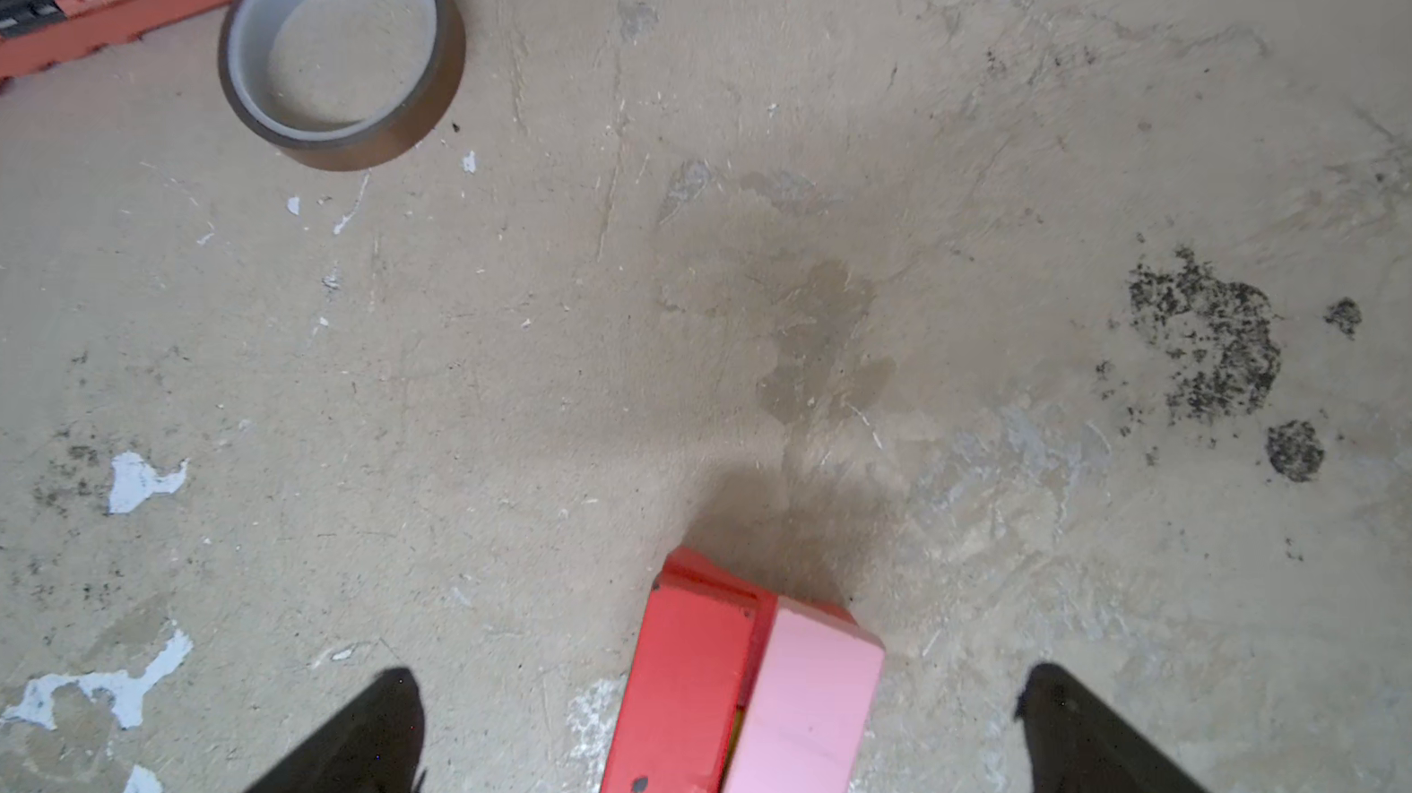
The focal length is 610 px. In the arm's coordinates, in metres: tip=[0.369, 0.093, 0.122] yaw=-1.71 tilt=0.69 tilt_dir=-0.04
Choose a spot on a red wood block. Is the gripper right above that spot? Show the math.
Red wood block: pixel (677, 718)
Where the gripper would land: (732, 623)
Gap right in the picture ≈ -0.014 m
Gap up in the picture ≈ -0.022 m
Picture right, in the arm's axes = (cos(yaw), sin(yaw)) = (cos(-1.71), sin(-1.71)) = (-0.139, -0.990)
Picture up, in the arm's axes = (-sin(yaw), cos(yaw)) = (0.990, -0.139)
Move = gap right × picture right + gap up × picture up = -0.014 × (-0.139, -0.990) + (-0.022) × (0.990, -0.139) = (-0.020, 0.017) m
Goal = tip + move = (0.369, 0.093) + (-0.020, 0.017) = (0.349, 0.110) m
Length of the move = √((-0.020)² + 0.017²) = 0.026 m
Lined up (within 0.02 m)? 0.026 ≥ 0.02, so no
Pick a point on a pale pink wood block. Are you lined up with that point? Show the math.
Pale pink wood block: pixel (798, 745)
Where the gripper would land: (732, 623)
Gap right in the picture ≈ 0.017 m
Gap up in the picture ≈ -0.027 m
Picture right, in the arm's axes = (cos(yaw), sin(yaw)) = (cos(-1.71), sin(-1.71)) = (-0.139, -0.990)
Picture up, in the arm's axes = (-sin(yaw), cos(yaw)) = (0.990, -0.139)
Move = gap right × picture right + gap up × picture up = 0.017 × (-0.139, -0.990) + (-0.027) × (0.990, -0.139) = (-0.029, -0.013) m
Goal = tip + move = (0.369, 0.093) + (-0.029, -0.013) = (0.340, 0.080) m
Length of the move = √((-0.029)² + (-0.013)²) = 0.032 m
Lined up (within 0.02 m)? 0.032 ≥ 0.02, so no
